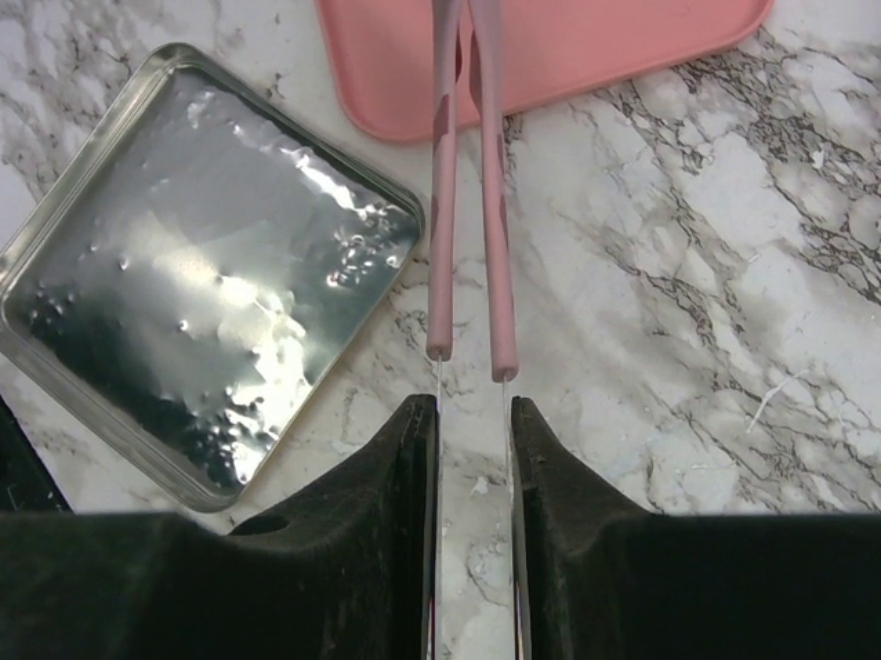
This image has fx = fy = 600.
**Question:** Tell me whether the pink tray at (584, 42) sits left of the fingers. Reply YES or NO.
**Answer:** NO.

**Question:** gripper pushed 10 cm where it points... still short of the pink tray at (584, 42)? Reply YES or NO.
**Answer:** YES.

